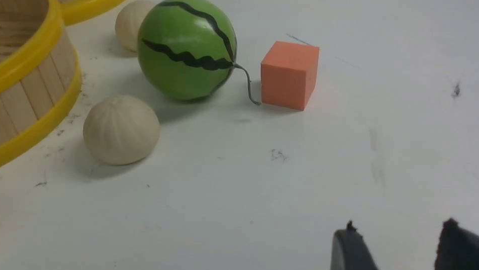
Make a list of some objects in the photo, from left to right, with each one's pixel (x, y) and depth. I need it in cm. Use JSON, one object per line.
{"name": "beige round bun", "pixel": [119, 129], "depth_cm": 29.1}
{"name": "beige round bun", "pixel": [129, 21], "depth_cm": 40.9}
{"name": "orange cube", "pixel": [289, 71], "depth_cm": 32.3}

